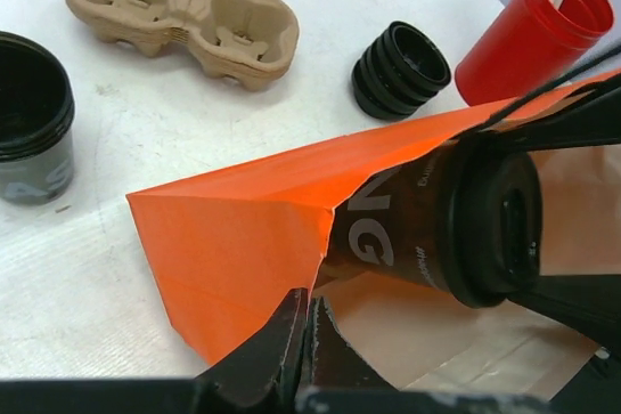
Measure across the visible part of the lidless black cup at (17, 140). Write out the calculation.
True size ≈ 12.1 cm
Endpoints: (17, 35), (17, 203)
Apparent size = 203 − 35 = 168 px
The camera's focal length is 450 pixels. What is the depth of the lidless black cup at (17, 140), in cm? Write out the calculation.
Distance from the camera = focal length × true size ÷ apparent size = 450 × 12.1 ÷ 168 = 32.4 cm
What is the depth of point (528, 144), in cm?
18.6
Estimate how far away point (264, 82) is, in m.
0.449
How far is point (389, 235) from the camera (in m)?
0.228
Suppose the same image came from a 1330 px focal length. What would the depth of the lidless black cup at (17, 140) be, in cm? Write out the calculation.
Distance from the camera = focal length × true size ÷ apparent size = 1330 × 12.1 ÷ 168 = 95.8 cm
